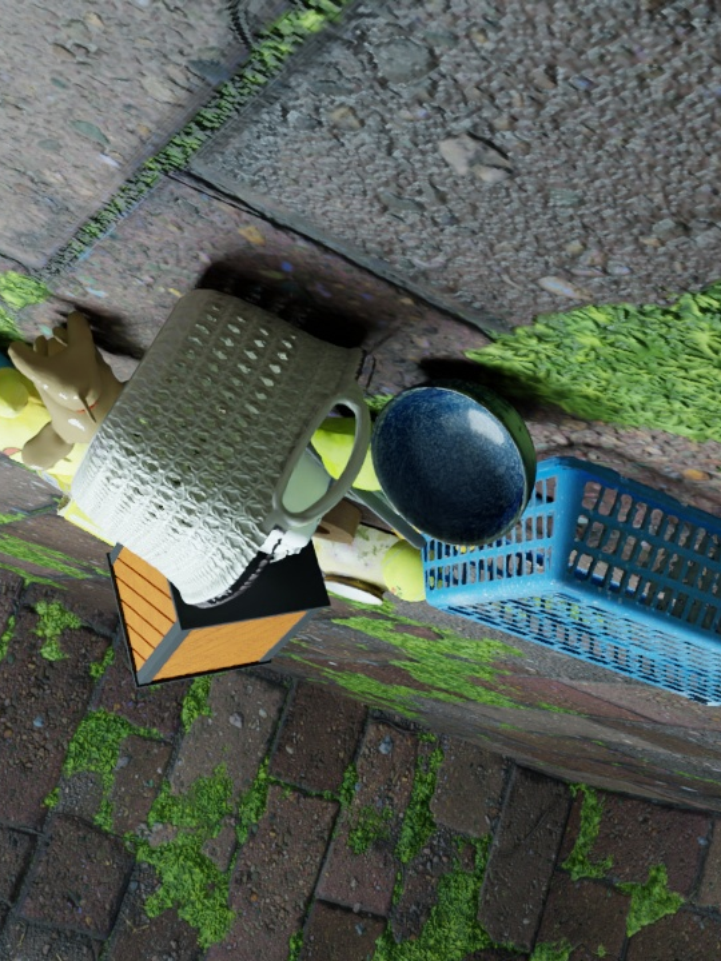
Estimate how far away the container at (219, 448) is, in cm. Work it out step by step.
Edges: (345, 347), (185, 602)
Physical span: about 20.1 cm
Span in the image = sqrt((345 - 185)^2 + (602 - 347)^2) = 301 px
Focal length: about 1230 px
Distance from the camera = focal length * physical span / span in the image = 1230 * 20.1 / 301 = 82.1 cm
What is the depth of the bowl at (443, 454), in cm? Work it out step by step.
Edges: (372, 464), (536, 464)
Physical span: about 10.8 cm
Span in the image = 536 - 372 = 164 px
Distance from the camera = focal length * physical span / span in the image = 1230 * 10.8 / 164 = 81.0 cm
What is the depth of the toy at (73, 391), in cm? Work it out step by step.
Edges: (17, 341), (78, 449)
Physical span: about 9.5 cm
Span in the image = sqrt((78 - 17)^2 + (449 - 341)^2) = 124 px
Distance from the camera = focal length * physical span / span in the image = 1230 * 9.5 / 124 = 94.2 cm
